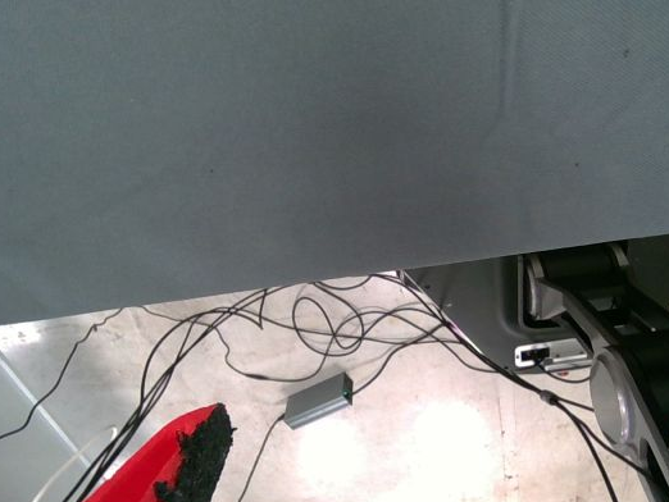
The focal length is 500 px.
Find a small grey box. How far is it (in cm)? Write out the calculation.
Pixel: (324, 397)
Edges: (284, 415), (352, 386)
Size in the image = sqrt((352 - 284)**2 + (415 - 386)**2) = 74 px
True size ~ 21.2 cm
Depth = focal length * true size / size in the image = 500 * 21.2 / 74 = 143.2 cm
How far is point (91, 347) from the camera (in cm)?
134.2
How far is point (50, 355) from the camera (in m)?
1.350
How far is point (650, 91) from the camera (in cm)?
20.0
